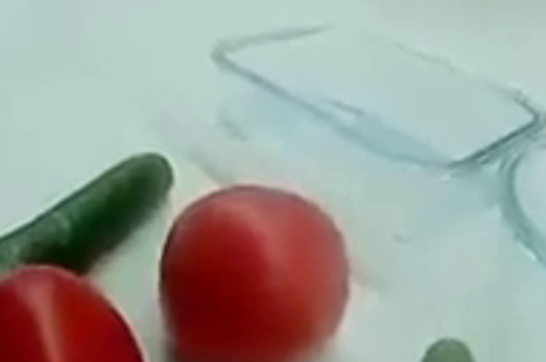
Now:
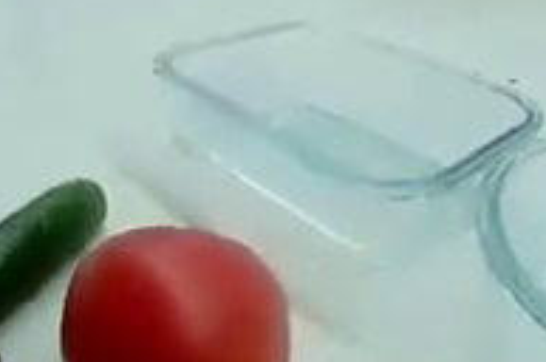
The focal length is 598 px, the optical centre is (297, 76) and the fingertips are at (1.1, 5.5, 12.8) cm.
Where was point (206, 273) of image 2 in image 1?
[285, 222]
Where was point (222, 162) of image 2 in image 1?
[266, 144]
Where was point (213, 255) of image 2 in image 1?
[291, 209]
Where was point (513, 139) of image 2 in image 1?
[522, 136]
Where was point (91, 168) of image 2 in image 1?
[154, 144]
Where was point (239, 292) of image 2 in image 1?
[311, 240]
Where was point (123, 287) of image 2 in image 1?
[219, 230]
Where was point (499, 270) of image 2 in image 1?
[515, 235]
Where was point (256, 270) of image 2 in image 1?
[324, 223]
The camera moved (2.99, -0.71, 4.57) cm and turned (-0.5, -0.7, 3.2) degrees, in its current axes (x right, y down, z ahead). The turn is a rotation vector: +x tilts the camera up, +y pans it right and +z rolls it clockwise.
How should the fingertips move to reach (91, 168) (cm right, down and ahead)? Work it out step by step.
Same point in image 1: (154, 144)
Lens distortion: too large to triangulate
Depth: about 32.5 cm
Right of the camera: about -11.8 cm
Down from the camera: about 5.2 cm
From the fingertips = (right, down, depth) - fingertips = (-11.8, 5.2, 32.5) - (1.1, 5.5, 12.8) = (-12.9, -0.3, 19.7) cm
Between the fingers? no
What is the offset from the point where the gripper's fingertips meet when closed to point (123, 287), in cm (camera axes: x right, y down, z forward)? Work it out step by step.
Same point in image 1: (219, 230)
Lens distortion: too large to triangulate
Depth: about 15.5 cm
Right of the camera: about -4.9 cm
Down from the camera: about 5.9 cm
From the fingertips = (right, down, depth) - fingertips = (-4.9, 5.9, 15.5) - (1.1, 5.5, 12.8) = (-6.0, 0.4, 2.7) cm
Between the fingers? no
